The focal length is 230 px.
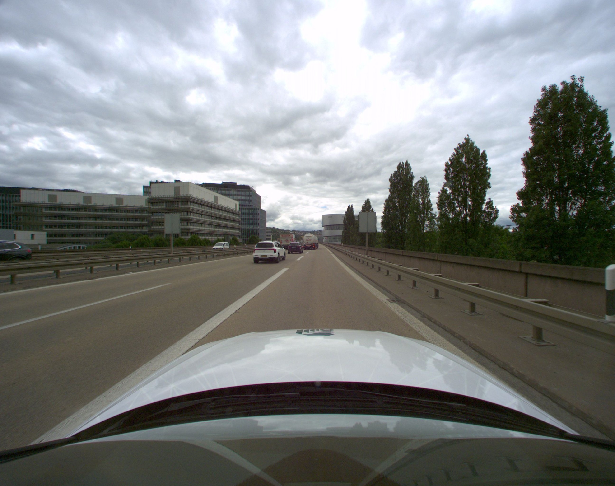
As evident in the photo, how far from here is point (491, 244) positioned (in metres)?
24.7

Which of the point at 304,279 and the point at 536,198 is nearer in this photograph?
the point at 304,279

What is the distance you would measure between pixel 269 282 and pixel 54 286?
23.4ft

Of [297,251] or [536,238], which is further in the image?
[297,251]

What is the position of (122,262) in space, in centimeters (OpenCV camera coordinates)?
(-974, 107, 1186)

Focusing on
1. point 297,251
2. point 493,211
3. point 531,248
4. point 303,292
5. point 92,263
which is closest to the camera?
point 303,292

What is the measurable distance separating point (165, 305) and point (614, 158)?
2221cm

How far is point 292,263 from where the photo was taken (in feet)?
54.9

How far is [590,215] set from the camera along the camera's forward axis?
13.1m

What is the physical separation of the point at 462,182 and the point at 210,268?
81.1 ft

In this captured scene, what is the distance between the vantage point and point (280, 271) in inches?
485

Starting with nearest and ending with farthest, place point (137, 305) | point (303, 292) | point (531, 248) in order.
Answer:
point (137, 305) → point (303, 292) → point (531, 248)

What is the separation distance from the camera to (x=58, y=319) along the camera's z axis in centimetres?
446

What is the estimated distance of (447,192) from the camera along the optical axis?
25.6 meters

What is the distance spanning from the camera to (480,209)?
75.1ft

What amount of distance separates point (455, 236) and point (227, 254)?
25.4m

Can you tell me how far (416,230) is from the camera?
34026mm

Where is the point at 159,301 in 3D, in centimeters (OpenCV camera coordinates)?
(-391, 151, 590)

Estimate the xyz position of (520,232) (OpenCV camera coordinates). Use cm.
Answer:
(1453, -61, 1600)

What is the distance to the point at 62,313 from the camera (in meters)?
4.86

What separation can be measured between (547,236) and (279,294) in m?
17.9

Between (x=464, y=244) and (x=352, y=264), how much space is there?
15080 mm
